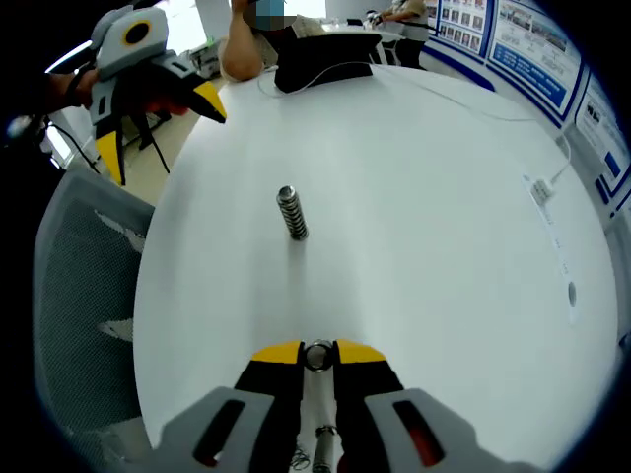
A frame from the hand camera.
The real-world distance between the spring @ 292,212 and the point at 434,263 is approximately thirteen centimetres.
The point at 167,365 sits thirteen centimetres from the camera.
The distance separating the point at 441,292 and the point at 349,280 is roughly eight centimetres.
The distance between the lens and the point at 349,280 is seventeen centimetres.
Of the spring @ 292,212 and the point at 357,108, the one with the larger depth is the point at 357,108.
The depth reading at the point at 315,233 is nineteen centimetres.
